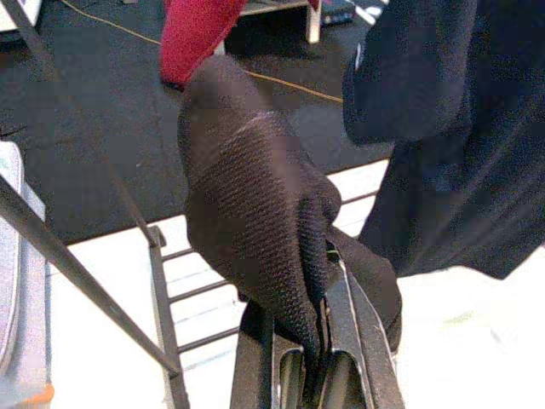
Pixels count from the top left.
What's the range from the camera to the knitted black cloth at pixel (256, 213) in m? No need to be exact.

The image puts the knitted black cloth at pixel (256, 213) at a depth of 0.07 m.

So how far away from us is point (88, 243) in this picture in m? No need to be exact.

Point (88, 243) lies at roughly 0.90 m from the camera.

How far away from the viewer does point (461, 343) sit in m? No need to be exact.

Looking through the camera, point (461, 343) is about 0.78 m away.

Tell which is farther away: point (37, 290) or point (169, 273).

Looking at point (37, 290) and point (169, 273), the one further back is point (169, 273).

